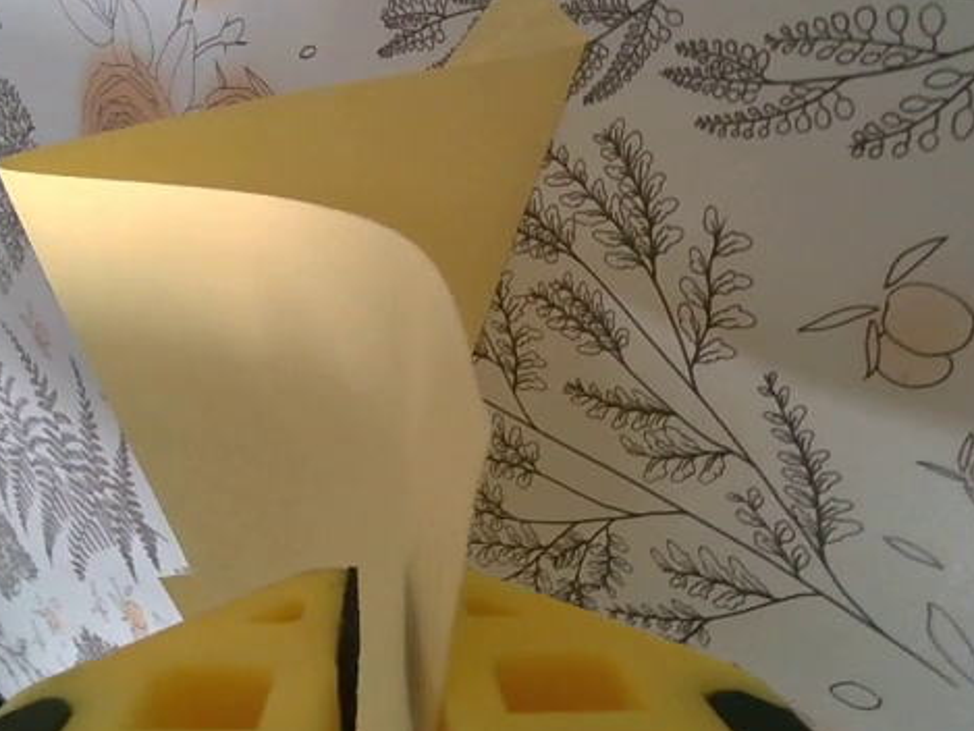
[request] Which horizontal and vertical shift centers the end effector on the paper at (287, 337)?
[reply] Go 0.014 m left and 0.015 m up.
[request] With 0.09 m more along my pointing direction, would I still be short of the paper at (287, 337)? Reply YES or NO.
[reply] NO
